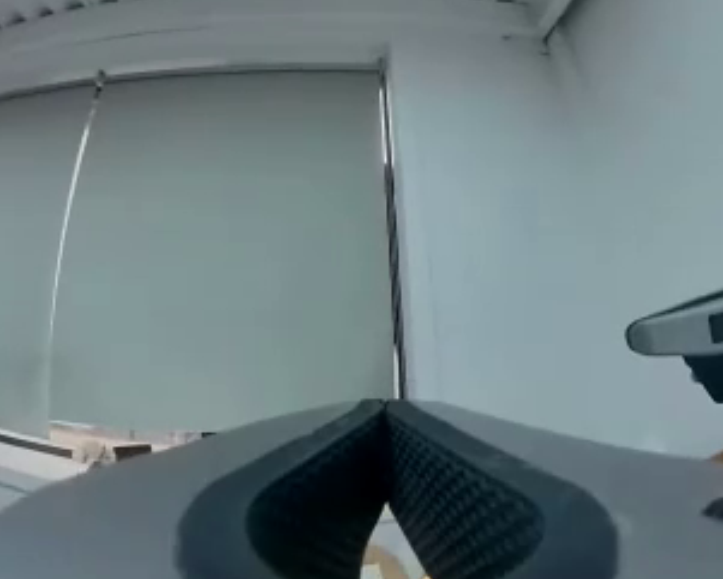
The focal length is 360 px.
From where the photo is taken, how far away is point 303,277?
1672 millimetres

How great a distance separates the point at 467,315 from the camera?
59.35 inches

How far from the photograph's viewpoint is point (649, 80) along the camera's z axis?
44.58 inches

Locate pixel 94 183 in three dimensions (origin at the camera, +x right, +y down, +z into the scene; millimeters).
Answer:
(-1399, -503, 1611)

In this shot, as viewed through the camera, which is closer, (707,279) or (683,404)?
(707,279)

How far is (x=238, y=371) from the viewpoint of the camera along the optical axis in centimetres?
161.2

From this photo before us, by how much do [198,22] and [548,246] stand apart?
2086 mm

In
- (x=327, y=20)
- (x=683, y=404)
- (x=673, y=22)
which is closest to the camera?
(x=673, y=22)

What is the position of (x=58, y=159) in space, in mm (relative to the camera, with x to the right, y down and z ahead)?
(-1680, -646, 1598)

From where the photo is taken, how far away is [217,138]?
168.9 centimetres

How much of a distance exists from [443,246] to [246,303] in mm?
922

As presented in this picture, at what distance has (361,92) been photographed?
1781mm

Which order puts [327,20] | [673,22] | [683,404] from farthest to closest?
[327,20] → [683,404] → [673,22]

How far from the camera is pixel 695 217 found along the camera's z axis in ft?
3.487

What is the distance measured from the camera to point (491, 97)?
5.329ft

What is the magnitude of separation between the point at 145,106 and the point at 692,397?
2.993 meters

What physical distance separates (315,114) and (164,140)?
812mm

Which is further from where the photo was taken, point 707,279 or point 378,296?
point 378,296

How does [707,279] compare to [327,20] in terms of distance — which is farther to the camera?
[327,20]

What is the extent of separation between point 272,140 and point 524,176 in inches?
50.41

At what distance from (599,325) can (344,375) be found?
1231 millimetres

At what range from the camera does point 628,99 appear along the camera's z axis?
1.276 metres

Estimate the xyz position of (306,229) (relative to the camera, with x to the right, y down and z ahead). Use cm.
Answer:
(-26.4, -28.1, 169.2)
